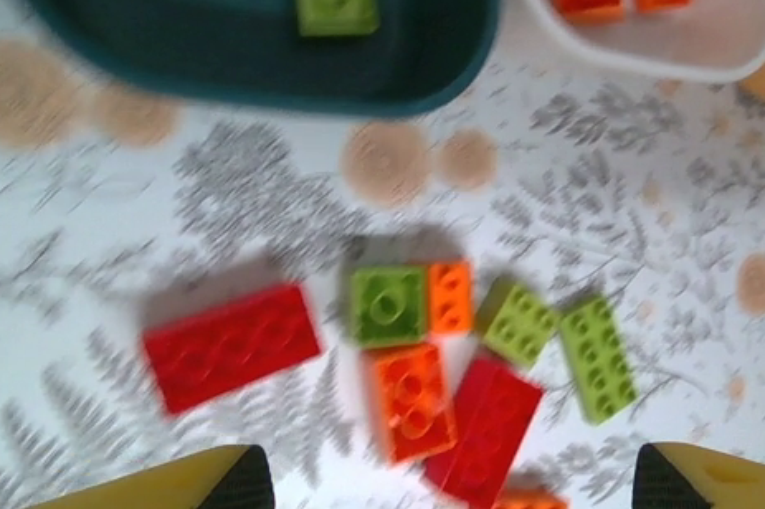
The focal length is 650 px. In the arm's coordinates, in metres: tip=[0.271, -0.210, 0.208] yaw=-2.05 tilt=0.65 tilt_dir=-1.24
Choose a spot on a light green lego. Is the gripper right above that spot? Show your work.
Light green lego: at (590, 337)
Going straight down, the gripper lands at: (240, 331)
Offset right in the image ≈ 0.180 m
Offset up in the image ≈ -0.018 m
Image right, in the arm's axes = (cos(yaw), sin(yaw)) = (cos(-2.05), sin(-2.05)) = (-0.461, -0.887)
Image up, in the arm's axes = (-sin(yaw), cos(yaw)) = (0.887, -0.461)
Move = offset right × image right + offset up × image up = 0.180 × (-0.461, -0.887) + (-0.018) × (0.887, -0.461) = (-0.099, -0.151) m
Goal = tip + move = (0.271, -0.210) + (-0.099, -0.151) = (0.172, -0.361) m
Length of the move = √((-0.099)² + (-0.151)²) = 0.181 m
Lined up (within 0.02 m)? 0.181 ≥ 0.02, so no
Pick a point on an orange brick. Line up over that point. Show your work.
Orange brick: at (446, 278)
Going straight down, the gripper lands at: (240, 331)
Offset right in the image ≈ 0.086 m
Offset up in the image ≈ 0.017 m
Image right, in the arm's axes = (cos(yaw), sin(yaw)) = (cos(-2.05), sin(-2.05)) = (-0.461, -0.887)
Image up, in the arm's axes = (-sin(yaw), cos(yaw)) = (0.887, -0.461)
Move = offset right × image right + offset up × image up = 0.086 × (-0.461, -0.887) + 0.017 × (0.887, -0.461) = (-0.025, -0.084) m
Goal = tip + move = (0.271, -0.210) + (-0.025, -0.084) = (0.246, -0.294) m
Length of the move = √((-0.025)² + (-0.084)²) = 0.088 m
Lined up to begin with (within 0.02 m)? 0.088 ≥ 0.02, so no
